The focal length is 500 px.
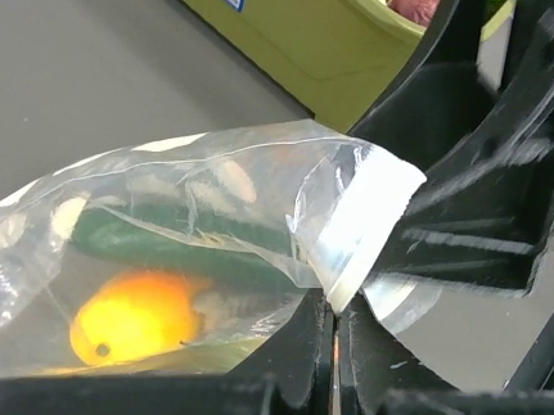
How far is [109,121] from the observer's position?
43.4 centimetres

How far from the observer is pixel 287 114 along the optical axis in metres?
0.49

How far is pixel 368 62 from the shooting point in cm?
38.7

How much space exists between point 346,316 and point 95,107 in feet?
1.24

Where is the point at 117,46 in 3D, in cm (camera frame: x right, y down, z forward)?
(-14.0, -14.3, 46.8)

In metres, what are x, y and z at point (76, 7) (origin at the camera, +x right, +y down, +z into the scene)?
(-0.177, -0.178, 0.474)

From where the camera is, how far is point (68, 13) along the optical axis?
0.47 metres

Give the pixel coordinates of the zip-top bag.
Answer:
[160,239]

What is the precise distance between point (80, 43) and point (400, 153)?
341 millimetres

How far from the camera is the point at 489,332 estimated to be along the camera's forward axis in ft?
1.48

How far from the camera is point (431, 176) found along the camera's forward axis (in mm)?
168

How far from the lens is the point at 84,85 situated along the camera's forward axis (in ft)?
1.45

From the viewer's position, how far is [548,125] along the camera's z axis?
0.15 m

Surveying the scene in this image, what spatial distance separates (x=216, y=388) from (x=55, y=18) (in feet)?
1.64

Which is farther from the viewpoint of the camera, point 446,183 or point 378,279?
point 378,279

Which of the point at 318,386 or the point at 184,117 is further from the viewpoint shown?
the point at 184,117

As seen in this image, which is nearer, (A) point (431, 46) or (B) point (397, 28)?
(A) point (431, 46)

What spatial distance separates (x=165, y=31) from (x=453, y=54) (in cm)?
34.9
